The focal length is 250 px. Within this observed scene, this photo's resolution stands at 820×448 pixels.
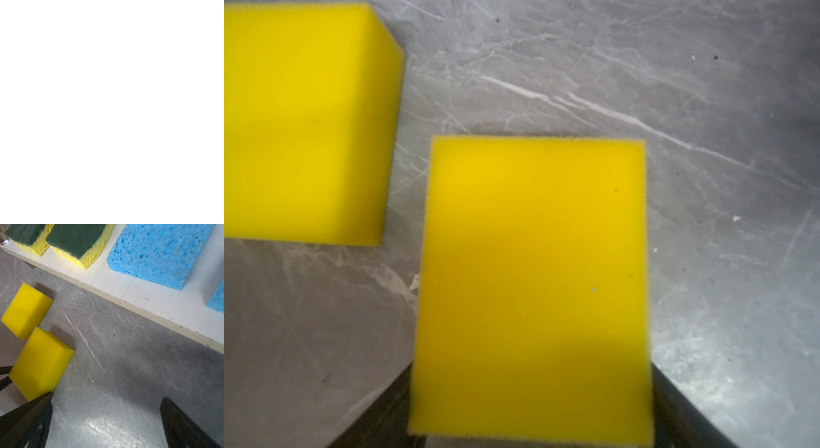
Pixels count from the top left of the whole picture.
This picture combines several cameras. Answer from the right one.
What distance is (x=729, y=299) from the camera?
0.323 ft

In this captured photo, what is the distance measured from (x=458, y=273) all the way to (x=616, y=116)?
92mm

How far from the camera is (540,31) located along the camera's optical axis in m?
0.118

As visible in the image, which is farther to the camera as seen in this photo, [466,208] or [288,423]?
[288,423]

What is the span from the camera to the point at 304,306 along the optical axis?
0.367 ft

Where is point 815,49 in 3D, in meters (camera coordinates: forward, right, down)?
(0.107, 0.133, -0.074)

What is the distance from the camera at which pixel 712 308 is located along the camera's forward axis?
99 mm

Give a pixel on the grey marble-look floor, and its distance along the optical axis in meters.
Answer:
[762,155], 0.103 meters

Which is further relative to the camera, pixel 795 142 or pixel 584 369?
pixel 795 142

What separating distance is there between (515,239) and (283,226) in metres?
0.079

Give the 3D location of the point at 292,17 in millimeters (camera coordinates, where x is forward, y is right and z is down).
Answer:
(97, -87, -74)

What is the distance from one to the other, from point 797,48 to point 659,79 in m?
0.063

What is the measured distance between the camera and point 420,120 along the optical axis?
11.7cm

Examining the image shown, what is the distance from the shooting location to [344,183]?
3.47 inches

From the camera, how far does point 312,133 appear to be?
0.299ft

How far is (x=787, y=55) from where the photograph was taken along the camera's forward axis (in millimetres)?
107
